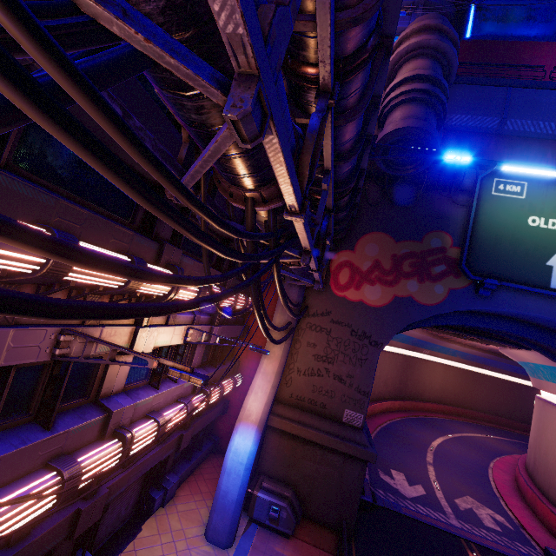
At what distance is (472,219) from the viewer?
13.6 metres

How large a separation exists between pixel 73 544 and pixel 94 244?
8621 millimetres

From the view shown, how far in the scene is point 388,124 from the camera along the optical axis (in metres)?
12.3

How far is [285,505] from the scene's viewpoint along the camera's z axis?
1183 centimetres

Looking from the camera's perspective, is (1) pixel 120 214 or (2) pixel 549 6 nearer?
(1) pixel 120 214

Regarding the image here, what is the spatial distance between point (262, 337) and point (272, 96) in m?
16.0

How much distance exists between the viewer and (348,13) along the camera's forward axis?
385 centimetres

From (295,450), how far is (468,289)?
11.7 meters

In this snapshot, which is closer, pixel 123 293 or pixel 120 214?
pixel 123 293

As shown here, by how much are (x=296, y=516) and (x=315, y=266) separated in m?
11.2

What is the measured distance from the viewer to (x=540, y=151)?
16.1m

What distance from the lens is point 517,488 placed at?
23047 millimetres

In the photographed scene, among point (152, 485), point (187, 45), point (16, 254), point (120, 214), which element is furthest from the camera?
point (152, 485)

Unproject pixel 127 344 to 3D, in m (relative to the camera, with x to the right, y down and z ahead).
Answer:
(-4.04, 1.78, 7.45)

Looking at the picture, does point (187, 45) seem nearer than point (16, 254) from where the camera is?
Yes

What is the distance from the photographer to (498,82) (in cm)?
1711

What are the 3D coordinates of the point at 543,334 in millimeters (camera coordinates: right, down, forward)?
(14387, 3038, 15070)

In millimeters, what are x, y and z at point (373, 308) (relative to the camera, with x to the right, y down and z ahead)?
(5010, 1609, 14508)

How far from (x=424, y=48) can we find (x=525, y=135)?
867cm

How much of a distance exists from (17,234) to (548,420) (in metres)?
31.7

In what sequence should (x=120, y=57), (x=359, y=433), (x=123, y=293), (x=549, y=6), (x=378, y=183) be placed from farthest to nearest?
(x=549, y=6)
(x=378, y=183)
(x=359, y=433)
(x=123, y=293)
(x=120, y=57)

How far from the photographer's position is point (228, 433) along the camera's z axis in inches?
664

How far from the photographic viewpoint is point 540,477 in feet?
68.2
